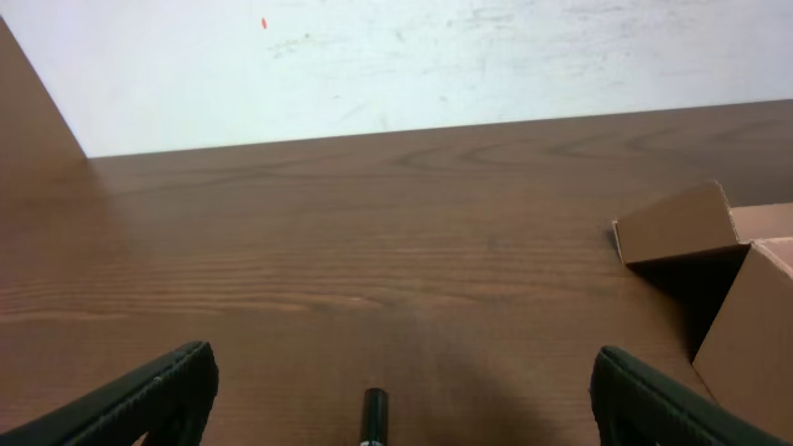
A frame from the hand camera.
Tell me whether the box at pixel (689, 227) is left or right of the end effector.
right
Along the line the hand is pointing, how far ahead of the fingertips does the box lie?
14.6 cm
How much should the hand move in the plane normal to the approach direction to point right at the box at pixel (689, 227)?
17.6 cm right, 3.6 cm down
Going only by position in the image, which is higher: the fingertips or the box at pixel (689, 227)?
the box at pixel (689, 227)
